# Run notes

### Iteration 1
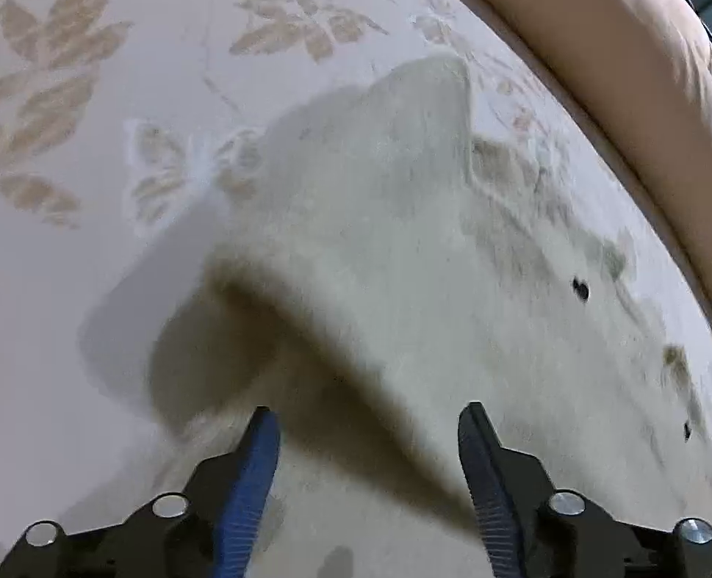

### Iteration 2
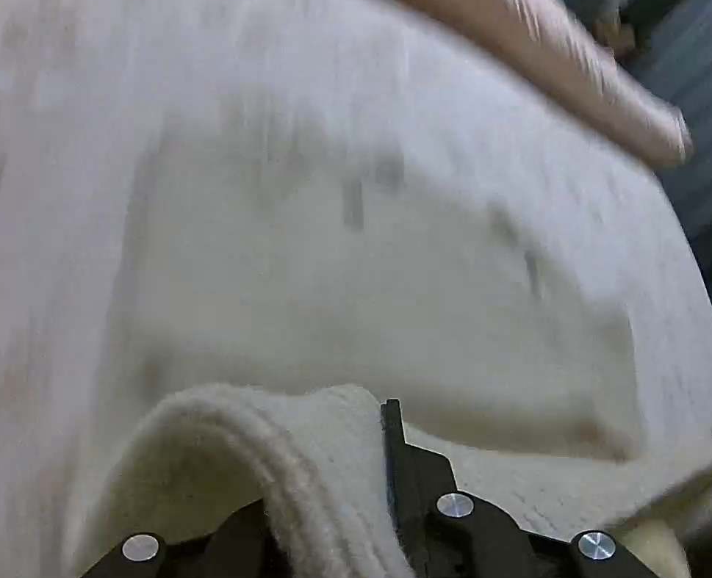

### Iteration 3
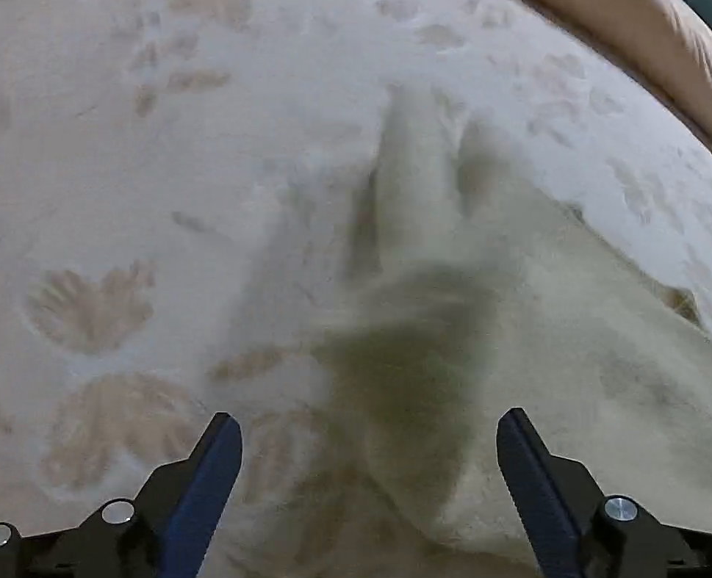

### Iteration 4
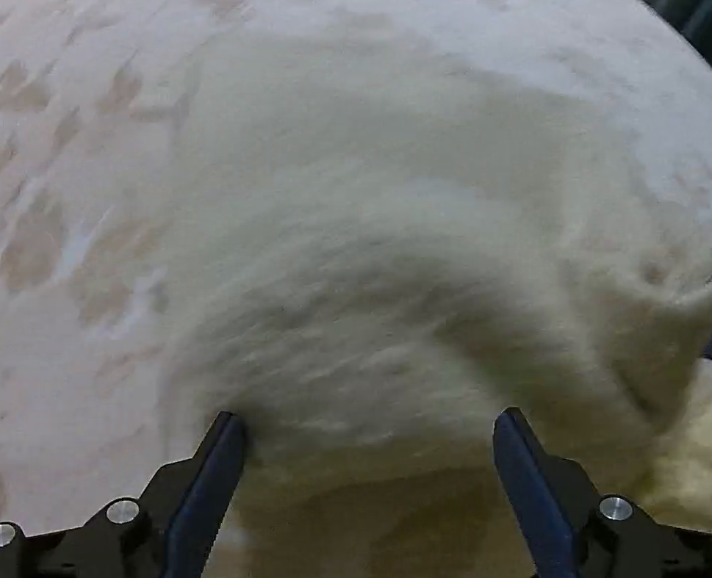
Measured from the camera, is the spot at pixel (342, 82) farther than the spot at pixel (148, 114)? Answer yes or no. Yes
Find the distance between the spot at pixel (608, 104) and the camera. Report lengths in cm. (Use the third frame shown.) ~52.1 centimeters
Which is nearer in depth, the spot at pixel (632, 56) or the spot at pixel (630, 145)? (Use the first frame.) The spot at pixel (632, 56)
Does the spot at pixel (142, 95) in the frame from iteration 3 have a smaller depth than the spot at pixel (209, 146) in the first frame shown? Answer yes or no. No
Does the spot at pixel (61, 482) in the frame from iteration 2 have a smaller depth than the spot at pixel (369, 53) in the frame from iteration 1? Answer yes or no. Yes
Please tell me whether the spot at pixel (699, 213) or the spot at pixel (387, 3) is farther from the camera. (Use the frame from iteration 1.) The spot at pixel (699, 213)
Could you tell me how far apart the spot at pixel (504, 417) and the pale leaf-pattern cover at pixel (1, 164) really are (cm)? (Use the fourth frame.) ~30.0 centimeters
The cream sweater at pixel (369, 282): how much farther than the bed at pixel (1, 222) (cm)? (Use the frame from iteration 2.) ~13.9 centimeters
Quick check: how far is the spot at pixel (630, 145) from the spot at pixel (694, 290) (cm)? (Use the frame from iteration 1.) ~24.0 centimeters
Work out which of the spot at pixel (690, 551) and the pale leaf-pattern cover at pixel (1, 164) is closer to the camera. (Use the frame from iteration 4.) The spot at pixel (690, 551)
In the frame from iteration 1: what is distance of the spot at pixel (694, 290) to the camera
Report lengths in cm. ~54.0 centimeters
